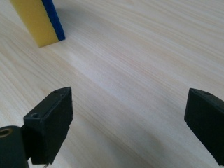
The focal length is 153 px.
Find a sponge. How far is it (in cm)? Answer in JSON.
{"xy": [39, 21], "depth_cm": 15.4}
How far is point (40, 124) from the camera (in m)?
0.063
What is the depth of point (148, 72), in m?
0.162
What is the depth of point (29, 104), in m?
0.146
